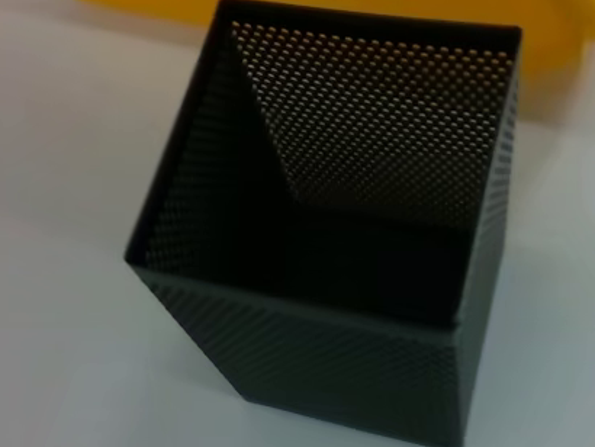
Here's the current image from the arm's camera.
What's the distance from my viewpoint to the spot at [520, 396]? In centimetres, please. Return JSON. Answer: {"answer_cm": 26.3}
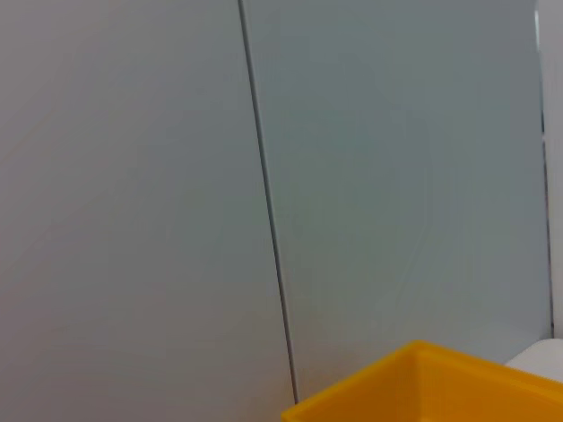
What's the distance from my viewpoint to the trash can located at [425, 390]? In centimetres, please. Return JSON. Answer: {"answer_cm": 41.7}
